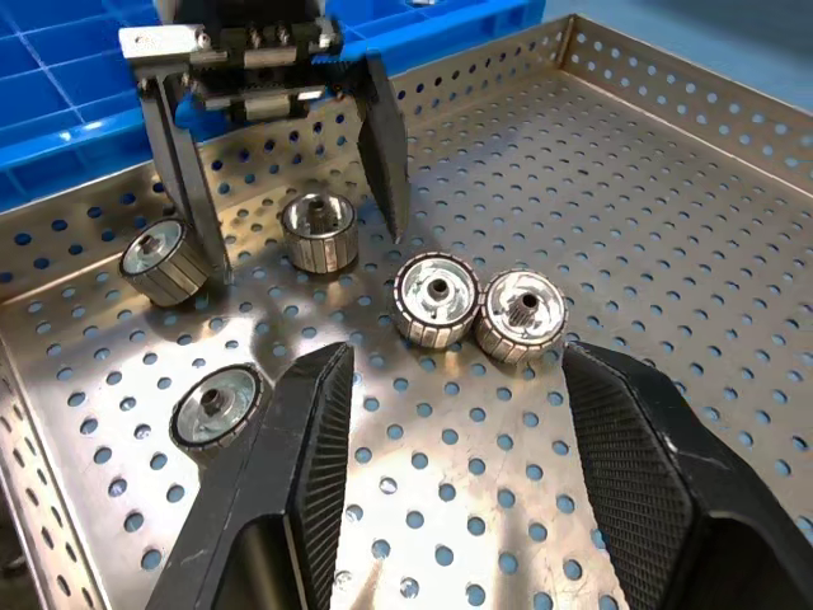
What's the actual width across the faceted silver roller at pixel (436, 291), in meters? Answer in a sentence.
I'd say 0.035 m.

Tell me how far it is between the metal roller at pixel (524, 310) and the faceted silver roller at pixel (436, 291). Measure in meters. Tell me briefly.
Approximately 0.038 m.

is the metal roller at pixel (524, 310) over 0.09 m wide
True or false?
false

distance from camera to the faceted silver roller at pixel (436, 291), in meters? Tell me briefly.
Estimated at 0.216 m.

